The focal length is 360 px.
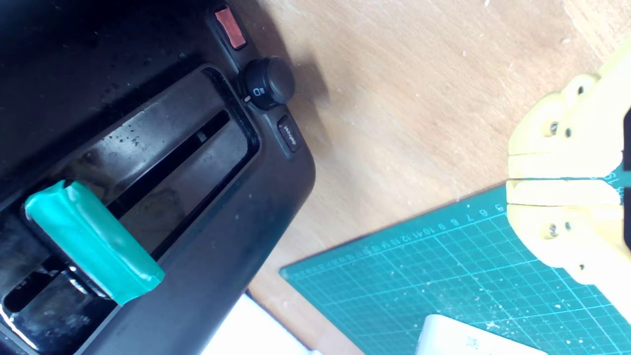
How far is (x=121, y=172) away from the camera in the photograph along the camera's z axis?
191 mm

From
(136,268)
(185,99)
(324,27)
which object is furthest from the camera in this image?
(324,27)

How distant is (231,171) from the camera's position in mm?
249

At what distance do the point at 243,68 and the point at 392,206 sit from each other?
0.653 ft

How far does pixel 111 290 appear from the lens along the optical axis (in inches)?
6.70

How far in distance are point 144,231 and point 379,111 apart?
20.7 centimetres

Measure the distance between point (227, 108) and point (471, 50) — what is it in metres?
0.172

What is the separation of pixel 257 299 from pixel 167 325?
461 millimetres

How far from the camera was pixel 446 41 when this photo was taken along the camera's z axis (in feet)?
0.830

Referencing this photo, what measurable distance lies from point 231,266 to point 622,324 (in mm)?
355

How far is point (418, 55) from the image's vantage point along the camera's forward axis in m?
0.268

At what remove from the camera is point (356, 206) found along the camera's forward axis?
1.292 feet

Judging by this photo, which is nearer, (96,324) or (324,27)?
(96,324)

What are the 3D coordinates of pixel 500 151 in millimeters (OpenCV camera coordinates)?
(150, -27, 281)

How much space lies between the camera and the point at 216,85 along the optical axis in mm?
246

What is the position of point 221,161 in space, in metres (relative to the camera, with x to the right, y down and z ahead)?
(-0.056, -0.016, 0.243)

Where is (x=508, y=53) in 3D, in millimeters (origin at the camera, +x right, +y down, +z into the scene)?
(133, -87, 239)

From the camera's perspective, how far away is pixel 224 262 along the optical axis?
0.238 m

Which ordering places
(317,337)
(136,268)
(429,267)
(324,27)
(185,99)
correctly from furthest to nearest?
(317,337), (429,267), (324,27), (185,99), (136,268)

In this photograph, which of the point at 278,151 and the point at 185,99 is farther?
the point at 278,151

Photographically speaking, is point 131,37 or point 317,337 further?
point 317,337

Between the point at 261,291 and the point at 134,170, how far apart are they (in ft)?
1.530

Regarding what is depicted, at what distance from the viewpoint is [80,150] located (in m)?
0.176
